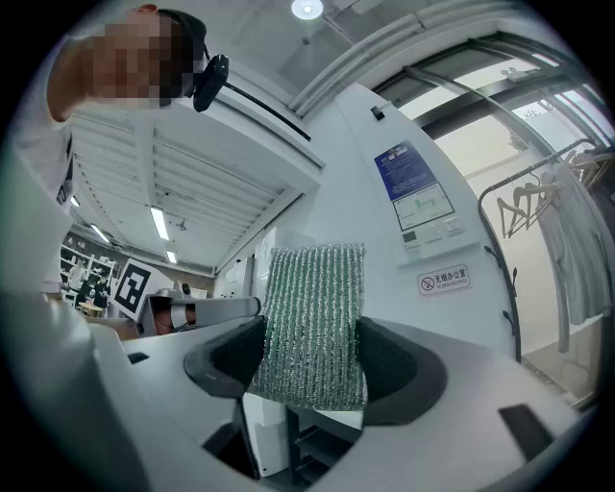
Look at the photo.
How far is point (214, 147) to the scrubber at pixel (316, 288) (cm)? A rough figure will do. 191 cm
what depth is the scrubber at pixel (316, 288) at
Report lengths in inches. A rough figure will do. 4 in
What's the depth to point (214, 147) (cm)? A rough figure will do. 125 cm
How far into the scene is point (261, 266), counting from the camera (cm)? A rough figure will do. 101 cm
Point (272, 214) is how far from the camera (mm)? 2090 mm
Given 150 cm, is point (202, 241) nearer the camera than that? nope
